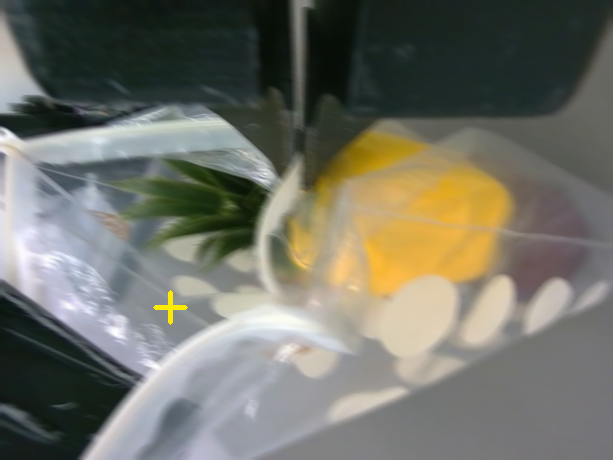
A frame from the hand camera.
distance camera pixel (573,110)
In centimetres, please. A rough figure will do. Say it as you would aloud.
twenty-three centimetres
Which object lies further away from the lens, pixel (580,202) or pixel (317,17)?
pixel (580,202)
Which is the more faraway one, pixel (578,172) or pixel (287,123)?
pixel (578,172)
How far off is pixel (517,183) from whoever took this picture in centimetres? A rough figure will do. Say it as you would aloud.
twenty-four centimetres
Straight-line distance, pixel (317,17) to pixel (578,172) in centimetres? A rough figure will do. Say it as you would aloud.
twenty-three centimetres
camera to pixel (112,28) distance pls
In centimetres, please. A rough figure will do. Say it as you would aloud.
three centimetres
